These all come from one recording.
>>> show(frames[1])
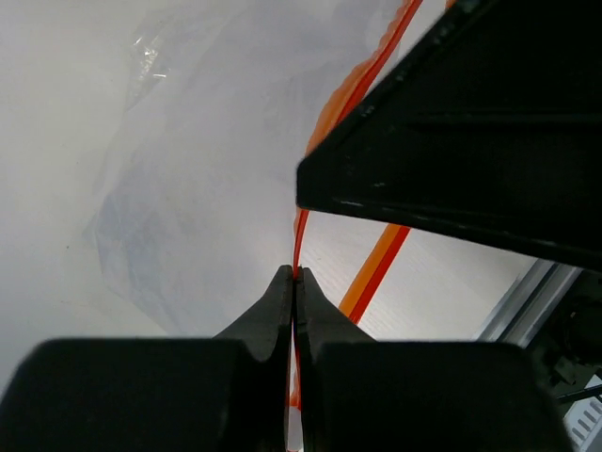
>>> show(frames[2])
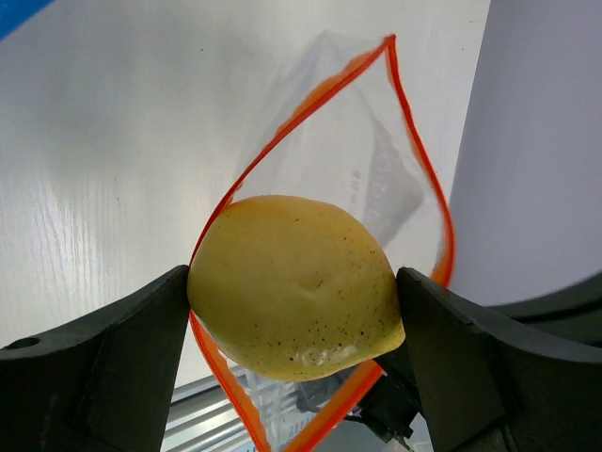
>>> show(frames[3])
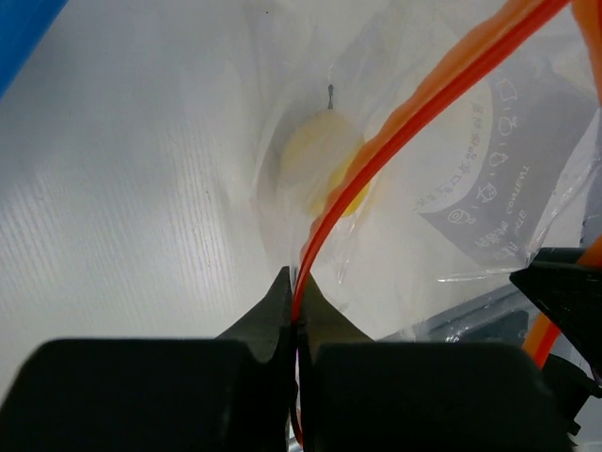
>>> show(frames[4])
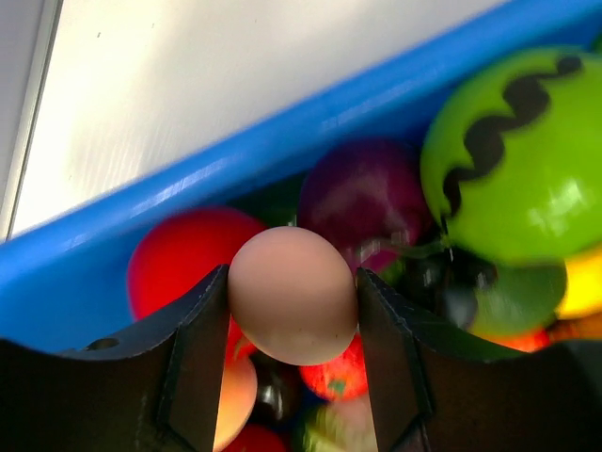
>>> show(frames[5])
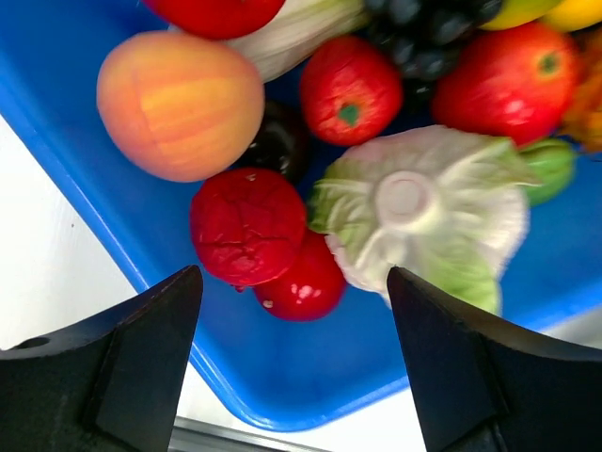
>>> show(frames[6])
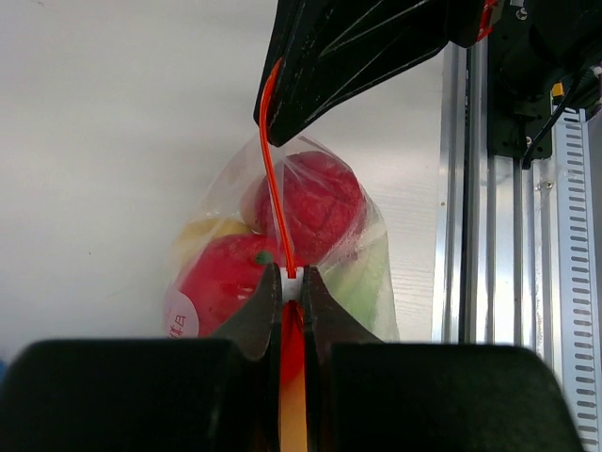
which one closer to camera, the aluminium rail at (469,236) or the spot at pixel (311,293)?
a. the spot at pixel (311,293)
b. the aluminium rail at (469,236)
a.
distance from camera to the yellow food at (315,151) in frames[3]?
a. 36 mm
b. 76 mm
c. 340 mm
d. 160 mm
c.
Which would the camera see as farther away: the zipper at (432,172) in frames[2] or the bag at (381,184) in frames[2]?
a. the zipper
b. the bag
a.
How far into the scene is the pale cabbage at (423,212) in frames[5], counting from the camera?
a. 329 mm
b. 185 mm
b.
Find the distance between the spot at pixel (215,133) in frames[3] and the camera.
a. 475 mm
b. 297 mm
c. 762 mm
b.
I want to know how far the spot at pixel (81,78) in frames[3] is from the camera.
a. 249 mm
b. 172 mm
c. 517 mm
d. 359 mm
a.
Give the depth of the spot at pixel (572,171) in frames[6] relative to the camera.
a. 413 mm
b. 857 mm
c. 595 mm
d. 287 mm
a.
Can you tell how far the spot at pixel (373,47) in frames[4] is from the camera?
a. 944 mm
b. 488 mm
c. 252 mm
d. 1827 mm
c.
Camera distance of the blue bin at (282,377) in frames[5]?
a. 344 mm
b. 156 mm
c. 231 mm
c.
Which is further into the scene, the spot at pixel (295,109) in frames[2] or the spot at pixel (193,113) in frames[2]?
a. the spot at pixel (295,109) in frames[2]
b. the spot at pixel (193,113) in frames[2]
a.
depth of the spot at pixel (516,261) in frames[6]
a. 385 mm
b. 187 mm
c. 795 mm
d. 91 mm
a.
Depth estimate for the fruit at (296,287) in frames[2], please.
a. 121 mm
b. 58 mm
a.
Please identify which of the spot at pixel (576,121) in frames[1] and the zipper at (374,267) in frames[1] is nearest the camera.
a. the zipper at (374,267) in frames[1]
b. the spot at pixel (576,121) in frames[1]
b.
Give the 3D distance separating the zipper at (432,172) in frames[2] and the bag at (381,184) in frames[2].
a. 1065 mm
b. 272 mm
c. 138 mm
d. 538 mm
c.
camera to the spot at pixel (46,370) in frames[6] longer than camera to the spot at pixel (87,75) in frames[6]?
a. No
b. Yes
a.
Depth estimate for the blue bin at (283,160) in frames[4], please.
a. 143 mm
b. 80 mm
a.
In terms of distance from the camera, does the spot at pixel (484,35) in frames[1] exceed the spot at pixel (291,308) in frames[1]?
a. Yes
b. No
b.
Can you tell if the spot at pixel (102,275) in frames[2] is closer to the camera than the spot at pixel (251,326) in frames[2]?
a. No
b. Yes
a.
